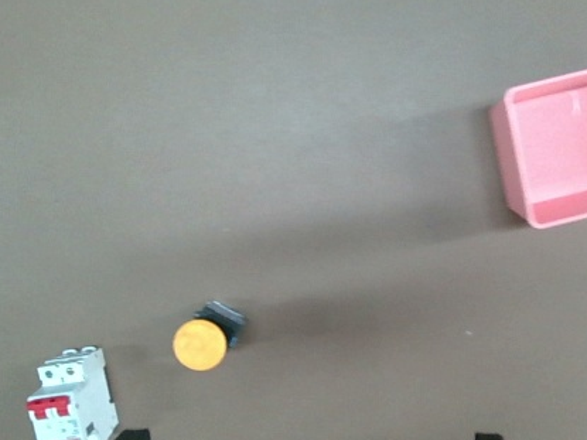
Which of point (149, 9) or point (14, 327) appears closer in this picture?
point (149, 9)

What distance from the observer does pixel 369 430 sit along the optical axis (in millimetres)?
498

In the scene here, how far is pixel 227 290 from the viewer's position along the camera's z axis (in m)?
0.494

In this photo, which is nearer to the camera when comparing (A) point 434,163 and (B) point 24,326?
(A) point 434,163

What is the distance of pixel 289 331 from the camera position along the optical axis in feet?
1.621

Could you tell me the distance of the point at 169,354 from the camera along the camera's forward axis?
50.3cm

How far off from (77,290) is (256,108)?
225mm

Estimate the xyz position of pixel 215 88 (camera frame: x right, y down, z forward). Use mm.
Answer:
(-64, -111, 478)

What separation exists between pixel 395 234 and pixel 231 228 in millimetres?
144

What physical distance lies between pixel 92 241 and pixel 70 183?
0.053m

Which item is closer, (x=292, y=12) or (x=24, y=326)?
(x=292, y=12)

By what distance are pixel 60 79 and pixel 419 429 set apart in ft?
1.449

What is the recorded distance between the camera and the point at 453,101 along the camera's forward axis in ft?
1.532

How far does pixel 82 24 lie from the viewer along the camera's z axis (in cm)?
48.0

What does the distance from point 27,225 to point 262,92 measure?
23.3cm

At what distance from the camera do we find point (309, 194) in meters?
0.482

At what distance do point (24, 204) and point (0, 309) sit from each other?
0.096 meters

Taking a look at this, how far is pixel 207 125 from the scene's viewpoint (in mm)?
481

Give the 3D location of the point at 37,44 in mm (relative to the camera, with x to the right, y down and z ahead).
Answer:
(-210, -144, 484)

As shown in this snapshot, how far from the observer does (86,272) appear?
1.639 feet

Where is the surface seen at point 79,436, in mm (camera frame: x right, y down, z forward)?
(-169, 173, 446)
